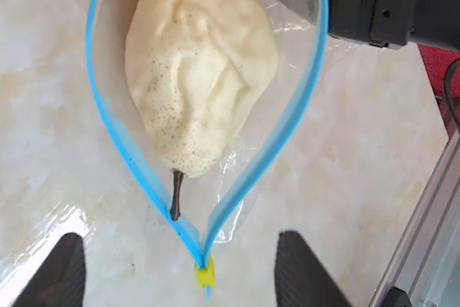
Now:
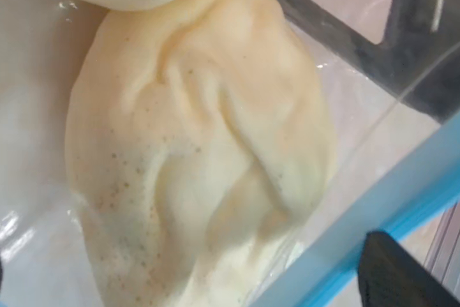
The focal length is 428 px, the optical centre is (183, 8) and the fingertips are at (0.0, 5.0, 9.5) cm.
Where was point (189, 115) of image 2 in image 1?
[191, 37]
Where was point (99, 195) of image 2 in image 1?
[147, 85]
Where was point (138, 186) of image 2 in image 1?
[167, 75]
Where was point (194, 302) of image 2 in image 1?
[202, 137]
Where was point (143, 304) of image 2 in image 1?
[175, 138]
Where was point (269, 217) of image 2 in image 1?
[240, 92]
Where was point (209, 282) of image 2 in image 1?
[210, 126]
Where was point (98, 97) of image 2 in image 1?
[142, 32]
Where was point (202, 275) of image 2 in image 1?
[206, 123]
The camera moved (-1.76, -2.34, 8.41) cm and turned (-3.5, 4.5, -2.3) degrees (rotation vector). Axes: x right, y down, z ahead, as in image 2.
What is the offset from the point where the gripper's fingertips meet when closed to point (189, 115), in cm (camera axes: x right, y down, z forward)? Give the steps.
Same point in image 1: (191, 37)
Lens distortion: small
Corrected for the turn = (191, 37) rotated by (3.5, -4.5, 2.3) degrees = (157, 10)
Disparity in y = 10 - 115 = -105 px
Pixels from centre = 10 - 8 = 2 px
Depth = (focal length · move down - pixels from centre · move ahead) / disparity = (428 · (-2.34) - 2 · 8.41) / (-105) = (-1001.52 - 16.82) / (-105) = -1018.34 / (-105) = 9.7 cm
Right of the camera = (x - centre x) · depth / focal length = (189 - 183) · 9.7 / 428 = 0.1 cm
Down from the camera = (y - centre y) · depth / focal length = (115 - 8) · 9.7 / 428 = 2.4 cm
Offset = (right, down, depth) - fingertips = (0.1, 2.4, 9.7) - (0.0, 5.0, 9.5) = (0.1, -2.6, 0.2) cm
Would closing now pinch that exact spot? no
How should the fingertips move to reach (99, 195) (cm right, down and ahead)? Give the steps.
Same point in image 1: (147, 85)
Lens distortion: small
Corrected for the turn = (147, 85) rotated by (3.5, -4.5, 2.3) degrees = (111, 57)
Disparity in y = 57 - 195 = -138 px
Pixels from centre = 57 - 8 = 49 px
Depth = (focal length · move down - pixels from centre · move ahead) / disparity = (428 · (-2.34) - 49 · 8.41) / (-138) = (-1001.52 - 412.09) / (-138) = -1413.61 / (-138) = 10.2 cm
Right of the camera ≈ -2.0 cm
Down from the camera ≈ 4.2 cm
Offset = (right, down, depth) - fingertips = (-2.0, 4.2, 10.2) - (0.0, 5.0, 9.5) = (-2.0, -0.8, 0.7) cm
Would closing now pinch that exact spot? maybe
